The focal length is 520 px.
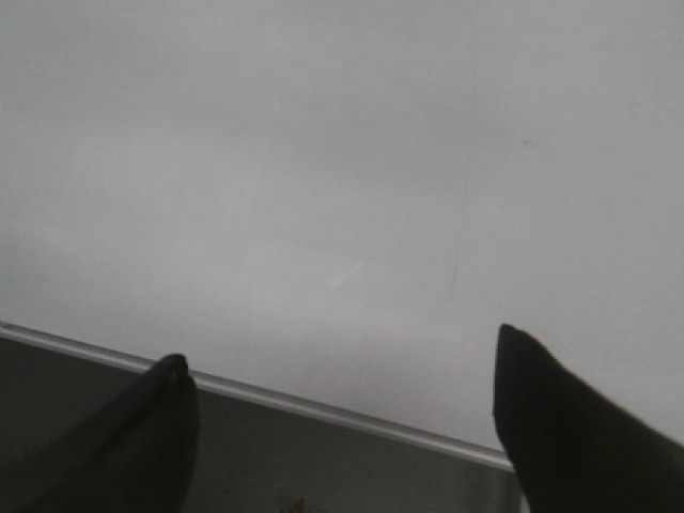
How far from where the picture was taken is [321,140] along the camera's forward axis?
30.8 centimetres

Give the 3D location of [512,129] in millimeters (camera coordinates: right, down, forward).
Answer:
(90, -62, 283)

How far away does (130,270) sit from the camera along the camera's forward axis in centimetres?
39.6

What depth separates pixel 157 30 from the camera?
11.38 inches

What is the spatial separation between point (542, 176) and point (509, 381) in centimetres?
21.1

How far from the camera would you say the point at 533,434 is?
0.319 ft

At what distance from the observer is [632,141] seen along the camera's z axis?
0.275 meters

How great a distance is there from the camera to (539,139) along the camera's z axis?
283mm

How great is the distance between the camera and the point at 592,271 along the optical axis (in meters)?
0.317

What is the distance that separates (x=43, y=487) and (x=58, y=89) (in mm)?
329

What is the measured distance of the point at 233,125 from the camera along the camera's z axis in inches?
12.39

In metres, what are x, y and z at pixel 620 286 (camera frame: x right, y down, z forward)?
(0.166, 0.025, 0.320)

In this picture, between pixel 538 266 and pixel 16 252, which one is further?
pixel 16 252

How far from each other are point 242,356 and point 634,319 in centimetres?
27.5

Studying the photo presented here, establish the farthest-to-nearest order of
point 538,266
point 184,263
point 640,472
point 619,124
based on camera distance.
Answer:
point 184,263 → point 538,266 → point 619,124 → point 640,472

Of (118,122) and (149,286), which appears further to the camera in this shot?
(149,286)

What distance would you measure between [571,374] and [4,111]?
0.396m

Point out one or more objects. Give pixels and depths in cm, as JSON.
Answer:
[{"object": "whiteboard", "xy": [321, 159], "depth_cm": 31.5}]
